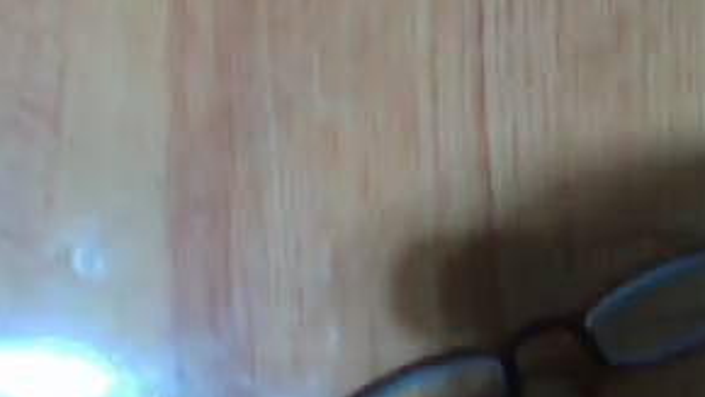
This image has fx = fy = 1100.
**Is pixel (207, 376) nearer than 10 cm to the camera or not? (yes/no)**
no

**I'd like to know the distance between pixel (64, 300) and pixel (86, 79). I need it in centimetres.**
5.3 cm

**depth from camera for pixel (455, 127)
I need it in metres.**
0.269 m

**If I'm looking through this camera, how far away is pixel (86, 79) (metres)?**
0.259 m

